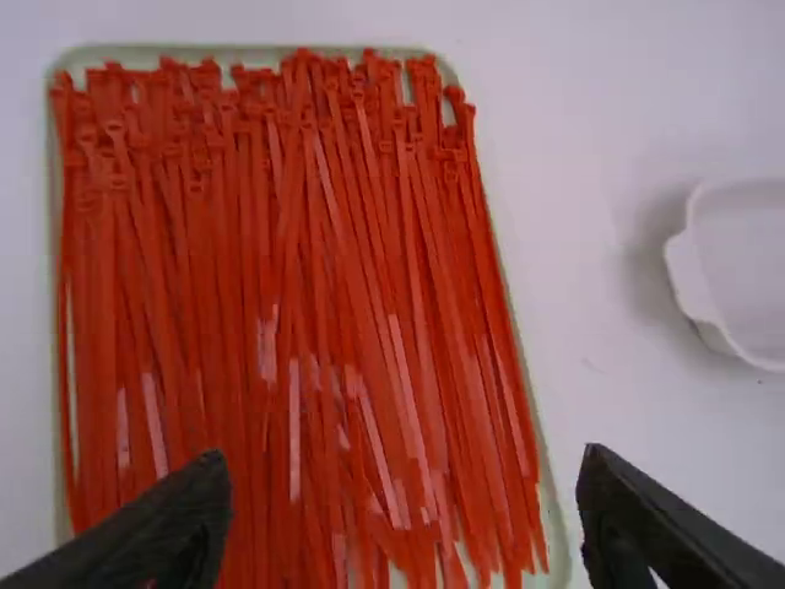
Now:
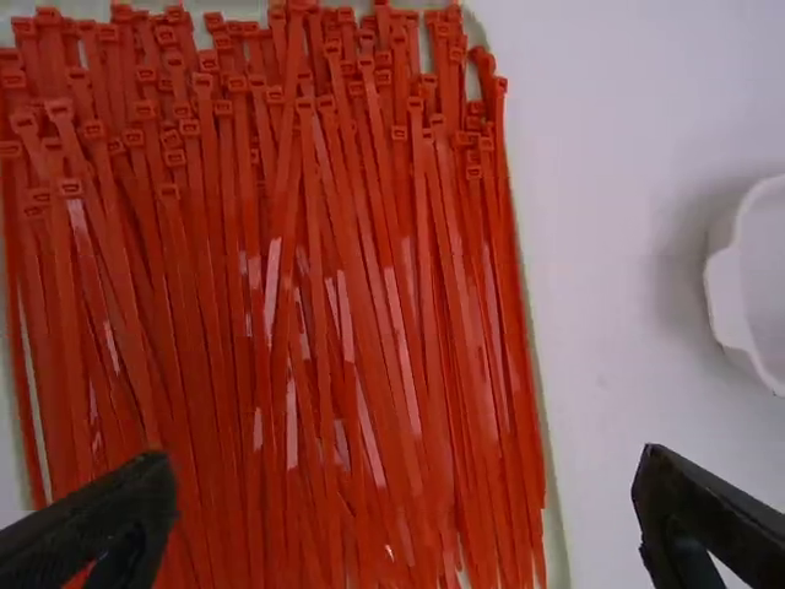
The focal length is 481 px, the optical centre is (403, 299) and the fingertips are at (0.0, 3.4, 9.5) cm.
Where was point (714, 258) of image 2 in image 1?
[670, 240]
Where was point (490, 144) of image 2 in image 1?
[464, 156]
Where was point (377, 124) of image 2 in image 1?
[367, 140]
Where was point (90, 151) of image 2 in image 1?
[135, 159]
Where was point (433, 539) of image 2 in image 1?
[430, 508]
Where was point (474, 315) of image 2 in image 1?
[460, 306]
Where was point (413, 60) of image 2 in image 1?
[397, 96]
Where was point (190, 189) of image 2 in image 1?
[213, 189]
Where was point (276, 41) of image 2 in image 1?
[286, 81]
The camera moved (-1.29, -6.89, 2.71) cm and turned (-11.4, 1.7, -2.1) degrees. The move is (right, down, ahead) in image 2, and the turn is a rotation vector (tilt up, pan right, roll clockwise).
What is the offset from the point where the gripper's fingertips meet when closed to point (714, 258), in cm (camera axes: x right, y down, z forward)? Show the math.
In image 1: (670, 240)
Lens distortion: small
Without the rotation = (670, 240) rotated by (11.4, -1.7, 2.1) degrees = (666, 151)
Parallax in y = 151 - 258 = -107 px
Pixels from centre = 151 - 299 = -148 px
Depth = (focal length × move down - pixels from centre × move ahead) / parallax = (481 × (-6.89) - (-148) × 2.71) / (-107) = (-3314.09 - (-401.08)) / (-107) = -2913.01 / (-107) = 27.2 cm
Right of the camera ≈ 17.8 cm
Down from the camera ≈ -2.3 cm
From the fingertips = (right, down, depth) - fingertips = (17.8, -2.3, 27.2) - (0.0, 3.4, 9.5) = (17.8, -5.7, 17.7) cm
If I closed now, would that point be between the fingertips? no
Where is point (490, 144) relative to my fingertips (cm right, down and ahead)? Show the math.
In image 1: (464, 156)
Lens distortion: small
Without the rotation = (464, 156) rotated by (11.4, -1.7, 2.1) degrees = (461, 47)
Parallax in y = 47 - 144 = -97 px
Pixels from centre = 47 - 299 = -252 px
Depth = (focal length × move down - pixels from centre × move ahead) / parallax = (481 × (-6.89) - (-252) × 2.71) / (-97) = (-3314.09 - (-682.92)) / (-97) = -2631.17 / (-97) = 27.1 cm
Right of the camera = (x - centre x) × depth / focal length = (490 - 403) × 27.1 / 481 = 4.9 cm
Down from the camera = (y - centre y) × depth / focal length = (144 - 299) × 27.1 / 481 = -8.7 cm
From the fingertips = (right, down, depth) - fingertips = (4.9, -8.7, 27.1) - (0.0, 3.4, 9.5) = (4.9, -12.1, 17.6) cm
If I closed now, would that point be between the fingertips? no
